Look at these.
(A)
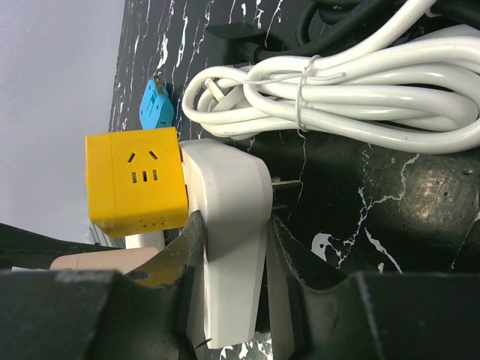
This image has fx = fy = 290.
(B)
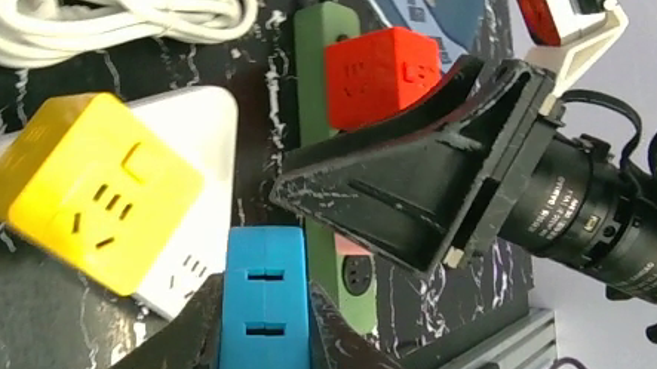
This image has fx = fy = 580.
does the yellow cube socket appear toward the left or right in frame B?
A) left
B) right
A
